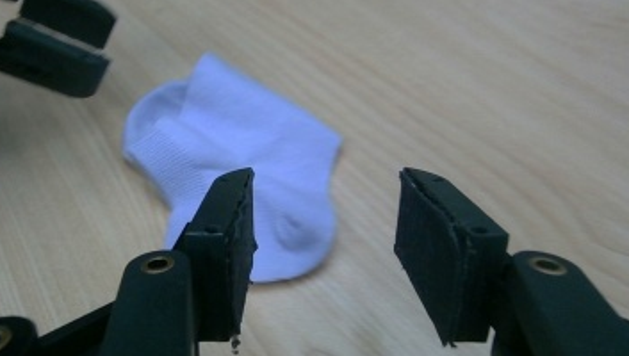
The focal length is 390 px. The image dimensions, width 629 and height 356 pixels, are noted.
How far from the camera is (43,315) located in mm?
148

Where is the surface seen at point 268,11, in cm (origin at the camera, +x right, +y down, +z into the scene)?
(-3.3, -11.7, 26.8)

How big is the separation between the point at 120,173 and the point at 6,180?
0.194 ft

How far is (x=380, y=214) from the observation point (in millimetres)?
174

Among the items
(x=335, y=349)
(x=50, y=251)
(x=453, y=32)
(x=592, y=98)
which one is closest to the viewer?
(x=335, y=349)

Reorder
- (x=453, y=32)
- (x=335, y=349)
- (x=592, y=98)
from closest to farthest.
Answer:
(x=335, y=349) < (x=592, y=98) < (x=453, y=32)

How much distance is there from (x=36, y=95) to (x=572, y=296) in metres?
0.27

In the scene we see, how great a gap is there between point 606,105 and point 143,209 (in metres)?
0.24

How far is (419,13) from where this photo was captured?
263 mm

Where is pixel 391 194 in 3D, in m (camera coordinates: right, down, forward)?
(0.035, 0.008, 0.180)

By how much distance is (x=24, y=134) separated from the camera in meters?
0.20

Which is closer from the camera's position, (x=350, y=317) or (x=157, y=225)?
(x=350, y=317)

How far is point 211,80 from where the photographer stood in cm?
18.9

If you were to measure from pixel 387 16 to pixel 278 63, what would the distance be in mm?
85

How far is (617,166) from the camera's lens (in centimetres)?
18.8

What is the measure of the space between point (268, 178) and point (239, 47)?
0.11 meters

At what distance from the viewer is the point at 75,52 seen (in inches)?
6.33

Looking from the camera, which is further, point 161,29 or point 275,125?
point 161,29

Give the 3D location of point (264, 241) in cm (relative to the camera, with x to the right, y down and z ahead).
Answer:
(-2.1, 2.6, 16.2)

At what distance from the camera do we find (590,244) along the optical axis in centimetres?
16.5

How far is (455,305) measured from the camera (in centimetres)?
7.6

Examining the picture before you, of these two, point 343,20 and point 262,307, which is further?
point 343,20

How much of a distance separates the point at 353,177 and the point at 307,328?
73mm
